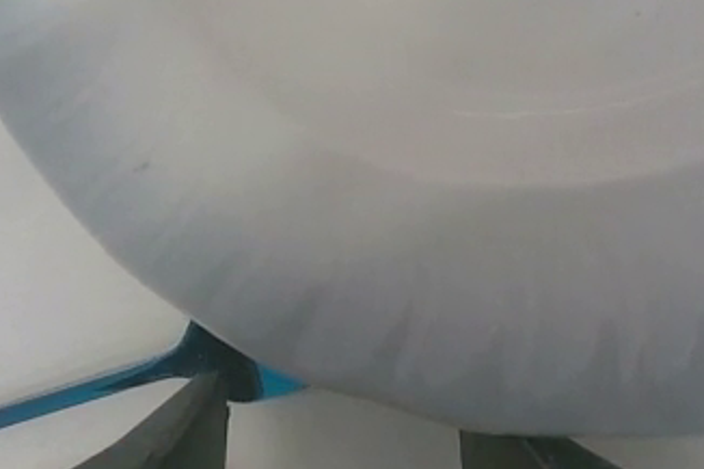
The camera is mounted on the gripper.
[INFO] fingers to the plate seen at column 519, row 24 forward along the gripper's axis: 1.6 inches
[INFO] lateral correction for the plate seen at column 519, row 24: right
